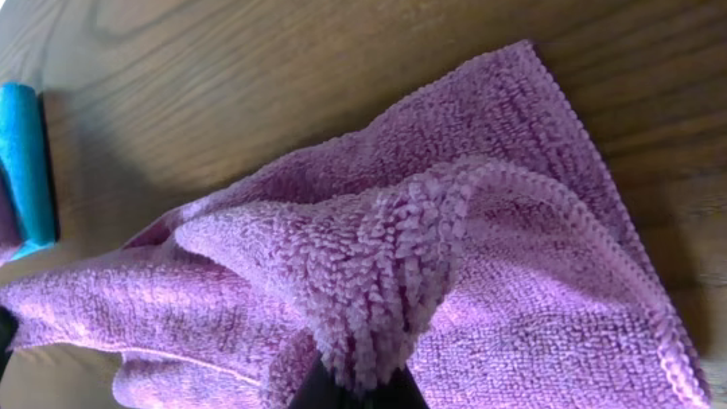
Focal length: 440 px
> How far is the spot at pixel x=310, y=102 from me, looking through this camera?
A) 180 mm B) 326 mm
A
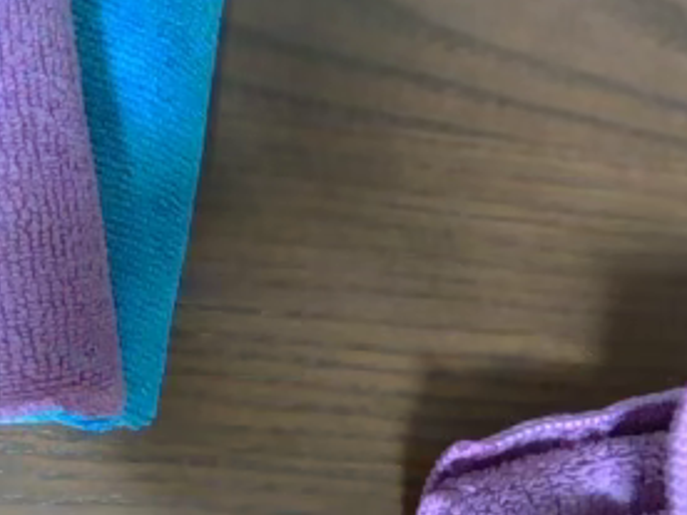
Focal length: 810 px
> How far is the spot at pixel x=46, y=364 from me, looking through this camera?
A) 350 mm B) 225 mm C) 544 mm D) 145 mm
D
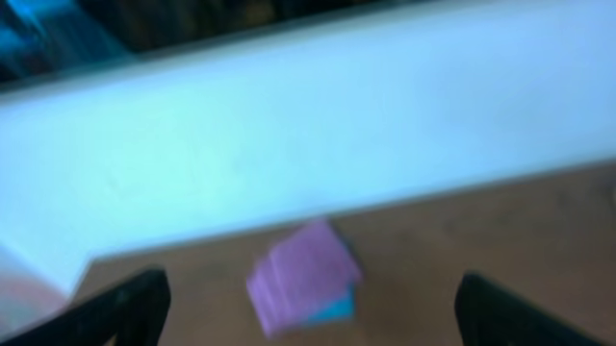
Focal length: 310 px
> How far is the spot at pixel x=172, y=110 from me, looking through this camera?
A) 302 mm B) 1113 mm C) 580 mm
C
